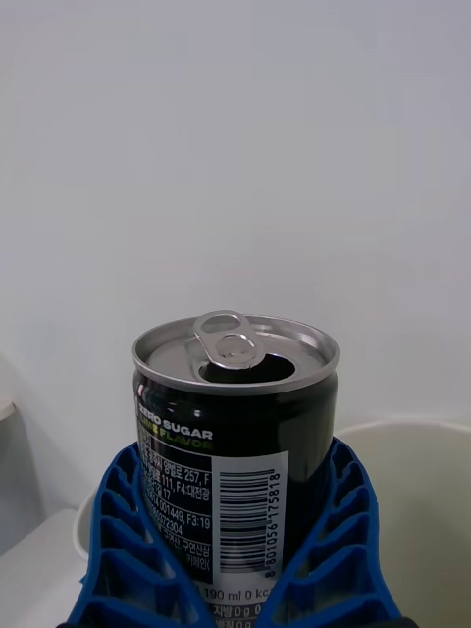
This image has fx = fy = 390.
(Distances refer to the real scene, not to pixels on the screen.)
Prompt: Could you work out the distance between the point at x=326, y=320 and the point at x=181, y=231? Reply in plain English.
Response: Straight line: 184 millimetres.

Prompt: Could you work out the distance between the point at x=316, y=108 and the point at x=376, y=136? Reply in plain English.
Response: Straight line: 54 millimetres.

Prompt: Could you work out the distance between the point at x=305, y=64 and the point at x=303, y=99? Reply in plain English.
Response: Straight line: 24 millimetres.

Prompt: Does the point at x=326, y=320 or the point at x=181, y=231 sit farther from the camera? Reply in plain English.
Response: The point at x=181, y=231 is further away.

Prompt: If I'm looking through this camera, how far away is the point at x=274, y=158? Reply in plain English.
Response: About 336 millimetres.

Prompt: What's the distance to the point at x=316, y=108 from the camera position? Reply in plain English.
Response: Maybe 302 millimetres.

